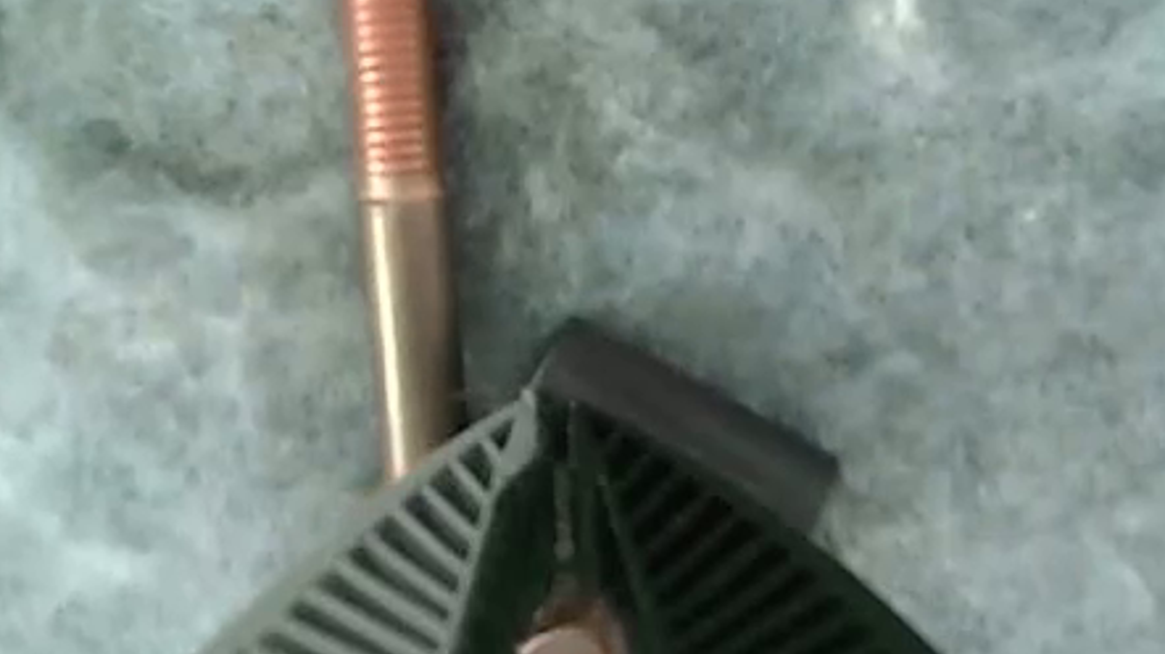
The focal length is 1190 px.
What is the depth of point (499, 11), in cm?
12.4
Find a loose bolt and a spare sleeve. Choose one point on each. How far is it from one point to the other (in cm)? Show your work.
Loose bolt: pixel (396, 191), depth ≈ 12.2 cm
Spare sleeve: pixel (694, 423), depth ≈ 12.9 cm
Difference across the image ≈ 3.9 cm
Depth difference = 12.9 - 12.2 = 0.7 cm
Distance = sqrt(difference across the image^2 + depth difference^2) = sqrt(3.9^2 + 0.7^2) = 4.0 cm
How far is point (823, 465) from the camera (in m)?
0.13
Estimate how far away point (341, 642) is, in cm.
9.4
